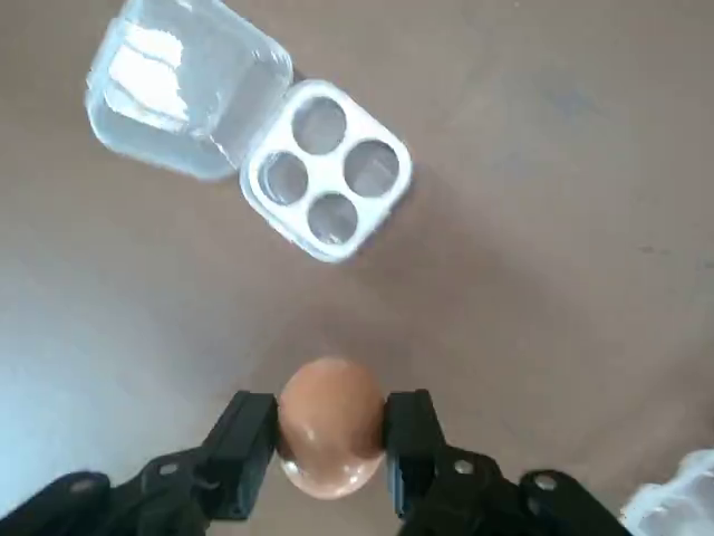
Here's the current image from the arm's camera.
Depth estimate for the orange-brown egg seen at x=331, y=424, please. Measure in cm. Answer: Approximately 13 centimeters
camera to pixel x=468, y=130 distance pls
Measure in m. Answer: Approximately 0.31 meters
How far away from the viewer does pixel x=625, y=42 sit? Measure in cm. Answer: Approximately 28 centimeters
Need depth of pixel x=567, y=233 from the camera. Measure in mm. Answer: Approximately 316 millimeters
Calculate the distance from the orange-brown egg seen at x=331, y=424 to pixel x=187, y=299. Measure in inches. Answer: Approximately 12 inches
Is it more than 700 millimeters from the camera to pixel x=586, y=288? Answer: No
